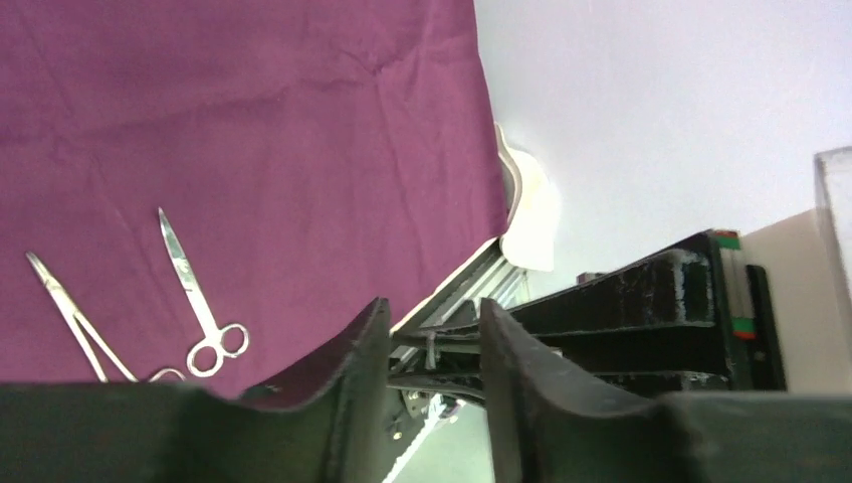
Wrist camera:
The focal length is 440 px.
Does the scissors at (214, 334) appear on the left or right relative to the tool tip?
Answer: Left.
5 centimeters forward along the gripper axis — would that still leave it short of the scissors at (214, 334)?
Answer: Yes.
